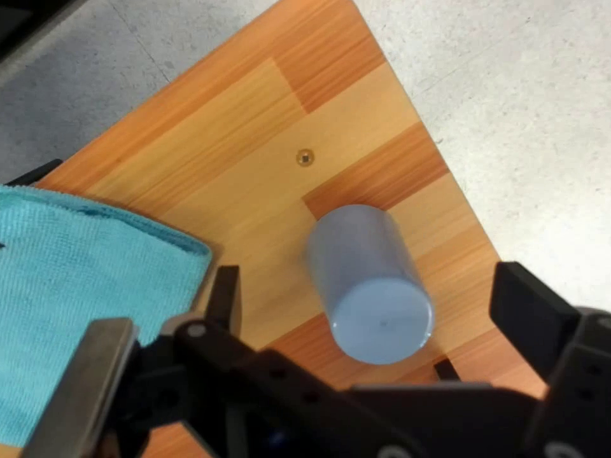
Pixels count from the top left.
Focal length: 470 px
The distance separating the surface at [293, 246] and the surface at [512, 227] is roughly 76.1 centimetres.
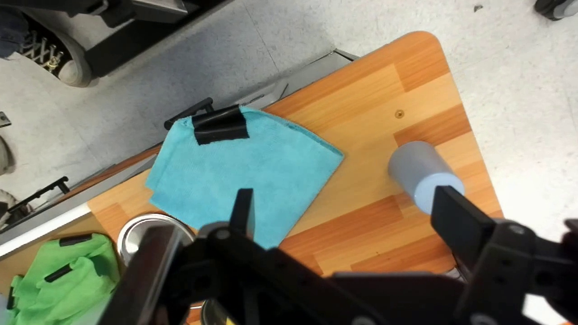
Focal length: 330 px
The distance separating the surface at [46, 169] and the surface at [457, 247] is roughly 126.2 centimetres.
